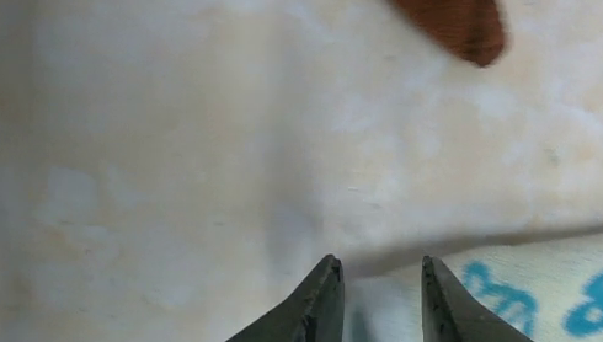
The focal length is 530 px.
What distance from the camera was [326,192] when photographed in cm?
18.1

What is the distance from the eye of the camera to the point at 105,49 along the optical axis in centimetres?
16.0

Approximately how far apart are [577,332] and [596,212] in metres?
0.05

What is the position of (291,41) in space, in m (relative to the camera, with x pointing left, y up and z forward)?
(0.003, 0.041, 0.173)

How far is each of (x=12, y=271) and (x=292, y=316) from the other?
0.323ft

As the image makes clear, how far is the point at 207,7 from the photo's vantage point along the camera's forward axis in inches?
6.53

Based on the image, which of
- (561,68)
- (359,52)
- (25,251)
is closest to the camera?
(25,251)

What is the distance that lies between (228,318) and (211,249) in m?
0.02

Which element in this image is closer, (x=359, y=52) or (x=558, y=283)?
(x=359, y=52)

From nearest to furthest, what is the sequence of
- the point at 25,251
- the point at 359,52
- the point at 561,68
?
the point at 25,251, the point at 359,52, the point at 561,68

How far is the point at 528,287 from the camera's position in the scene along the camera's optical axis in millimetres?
200

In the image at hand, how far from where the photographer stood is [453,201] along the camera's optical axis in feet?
0.64

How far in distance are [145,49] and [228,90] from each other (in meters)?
0.03

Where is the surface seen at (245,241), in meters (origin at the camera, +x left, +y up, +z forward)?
(0.017, -0.023, 0.175)

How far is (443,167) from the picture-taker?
0.632 feet

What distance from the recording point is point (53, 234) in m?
0.16

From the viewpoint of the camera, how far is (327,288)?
0.380 ft

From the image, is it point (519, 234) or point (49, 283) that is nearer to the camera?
point (49, 283)

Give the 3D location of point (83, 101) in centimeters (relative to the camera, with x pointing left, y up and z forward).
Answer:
(6.0, 1.9, 16.0)

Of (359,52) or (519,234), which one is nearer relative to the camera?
(359,52)

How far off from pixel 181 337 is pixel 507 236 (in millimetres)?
127

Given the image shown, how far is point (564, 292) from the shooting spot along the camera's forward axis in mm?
205
